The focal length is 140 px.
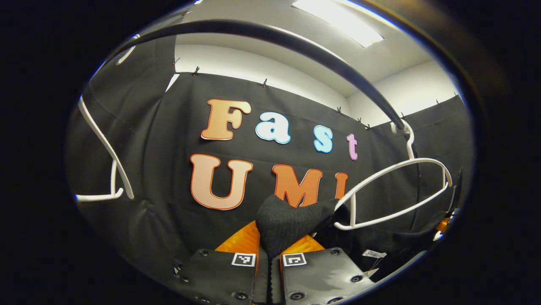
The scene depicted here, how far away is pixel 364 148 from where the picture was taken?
1106 millimetres

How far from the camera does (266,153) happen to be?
717 millimetres

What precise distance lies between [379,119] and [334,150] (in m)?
1.247

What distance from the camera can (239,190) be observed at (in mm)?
609

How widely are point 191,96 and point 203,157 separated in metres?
0.425

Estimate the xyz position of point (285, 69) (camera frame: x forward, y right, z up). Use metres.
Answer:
(1.608, 0.234, 1.406)

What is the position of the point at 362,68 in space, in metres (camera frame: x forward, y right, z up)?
(1.212, 1.370, 1.419)

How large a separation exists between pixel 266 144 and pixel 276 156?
9.0cm

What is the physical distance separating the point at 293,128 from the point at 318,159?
0.921ft

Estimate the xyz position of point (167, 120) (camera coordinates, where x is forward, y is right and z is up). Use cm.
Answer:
(58.5, -57.5, 21.6)

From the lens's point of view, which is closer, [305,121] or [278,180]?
[278,180]

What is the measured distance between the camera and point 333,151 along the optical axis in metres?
0.919

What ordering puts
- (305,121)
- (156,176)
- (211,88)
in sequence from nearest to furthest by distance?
(156,176)
(211,88)
(305,121)

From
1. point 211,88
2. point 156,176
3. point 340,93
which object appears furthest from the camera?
point 340,93

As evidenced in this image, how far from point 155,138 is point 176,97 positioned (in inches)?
12.08

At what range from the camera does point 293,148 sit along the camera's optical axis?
0.797 metres

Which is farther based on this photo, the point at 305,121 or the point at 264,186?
the point at 305,121

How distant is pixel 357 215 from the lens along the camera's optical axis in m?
0.850

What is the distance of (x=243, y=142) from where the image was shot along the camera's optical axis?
0.687 meters

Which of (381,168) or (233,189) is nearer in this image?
(233,189)

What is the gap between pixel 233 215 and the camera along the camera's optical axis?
0.577 metres

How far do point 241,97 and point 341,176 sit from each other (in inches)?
36.80

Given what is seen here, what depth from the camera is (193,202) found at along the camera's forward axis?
545 millimetres
